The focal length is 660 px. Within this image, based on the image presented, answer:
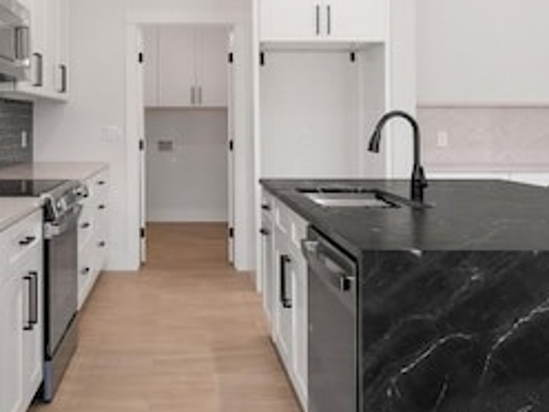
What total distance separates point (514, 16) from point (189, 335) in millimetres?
3471

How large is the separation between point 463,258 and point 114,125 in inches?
160

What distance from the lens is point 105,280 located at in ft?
16.6

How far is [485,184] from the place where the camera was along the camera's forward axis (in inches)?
125

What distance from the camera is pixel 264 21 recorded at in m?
4.64

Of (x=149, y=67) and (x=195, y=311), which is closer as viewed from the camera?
(x=195, y=311)

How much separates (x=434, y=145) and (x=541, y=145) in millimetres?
835

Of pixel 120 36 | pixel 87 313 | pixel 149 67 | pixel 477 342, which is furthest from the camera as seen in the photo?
pixel 149 67

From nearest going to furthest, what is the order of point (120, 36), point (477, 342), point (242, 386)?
1. point (477, 342)
2. point (242, 386)
3. point (120, 36)

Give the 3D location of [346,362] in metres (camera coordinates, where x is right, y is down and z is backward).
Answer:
(0.18, 0.40, -1.87)

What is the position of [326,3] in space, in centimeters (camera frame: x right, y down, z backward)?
(36, -145, -467)

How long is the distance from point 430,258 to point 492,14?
4.13 meters

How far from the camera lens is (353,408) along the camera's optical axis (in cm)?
180

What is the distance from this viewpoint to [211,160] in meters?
7.94

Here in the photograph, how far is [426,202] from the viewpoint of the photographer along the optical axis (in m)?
2.55

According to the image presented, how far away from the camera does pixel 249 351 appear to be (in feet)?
12.1

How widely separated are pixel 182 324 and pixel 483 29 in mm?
3189

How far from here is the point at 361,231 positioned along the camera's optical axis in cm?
187

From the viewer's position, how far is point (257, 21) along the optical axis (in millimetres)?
4629

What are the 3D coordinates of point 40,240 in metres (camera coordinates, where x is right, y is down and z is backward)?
(-0.97, 0.14, -2.67)

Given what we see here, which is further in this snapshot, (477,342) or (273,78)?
(273,78)

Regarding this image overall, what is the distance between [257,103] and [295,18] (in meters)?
0.66

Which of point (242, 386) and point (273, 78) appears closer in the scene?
point (242, 386)
